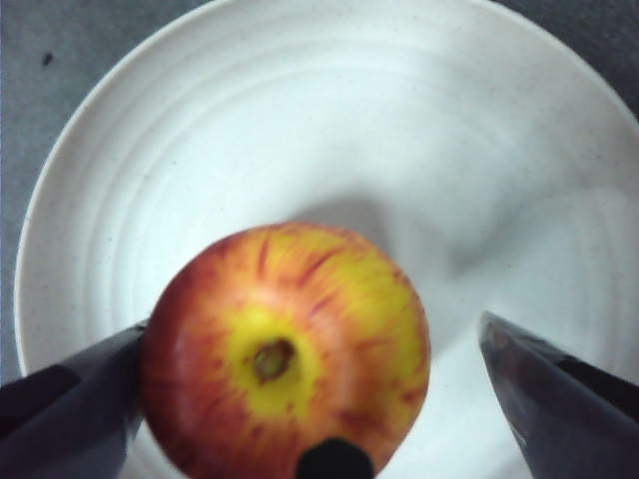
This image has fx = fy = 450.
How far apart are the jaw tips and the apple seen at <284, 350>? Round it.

About 0.04 meters.

